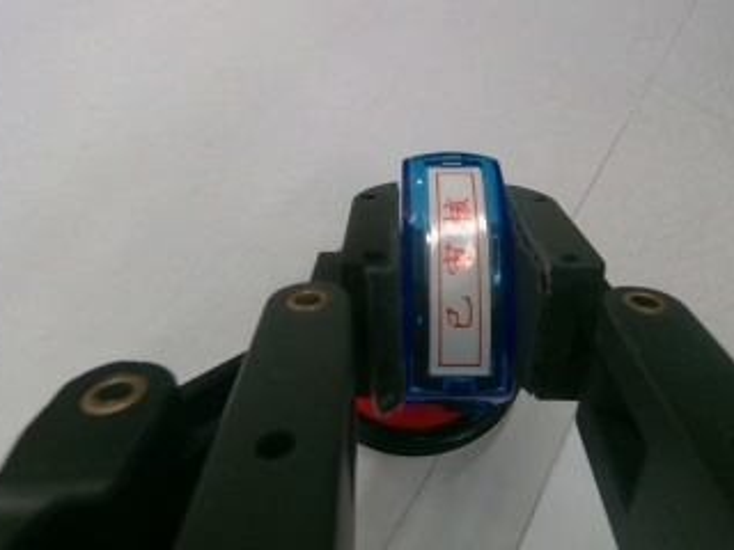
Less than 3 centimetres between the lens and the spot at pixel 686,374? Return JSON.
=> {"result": false}
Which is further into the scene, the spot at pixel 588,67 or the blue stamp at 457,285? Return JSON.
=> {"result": "spot at pixel 588,67"}
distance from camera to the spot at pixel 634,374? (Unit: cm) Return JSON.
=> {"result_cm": 6.5}
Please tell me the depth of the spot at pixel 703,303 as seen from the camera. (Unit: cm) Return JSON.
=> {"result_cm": 16.2}
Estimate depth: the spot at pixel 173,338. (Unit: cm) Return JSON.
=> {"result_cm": 15.7}
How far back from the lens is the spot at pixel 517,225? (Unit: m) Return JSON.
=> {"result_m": 0.099}
